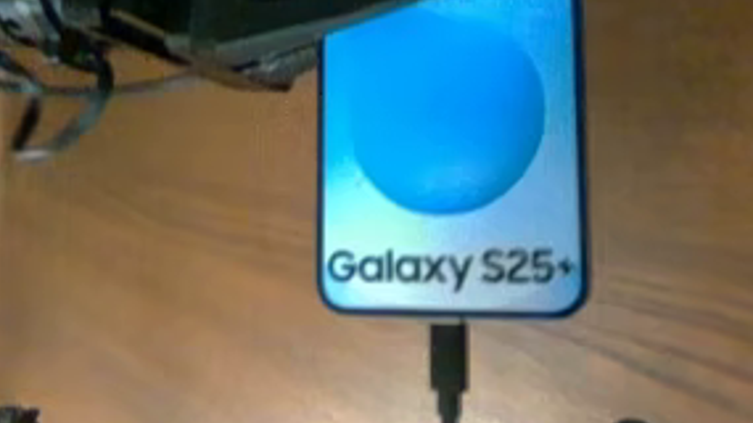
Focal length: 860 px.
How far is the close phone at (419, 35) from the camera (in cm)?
24.3
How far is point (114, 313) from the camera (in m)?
0.639
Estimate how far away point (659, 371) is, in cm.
27.3
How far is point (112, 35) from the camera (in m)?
0.247
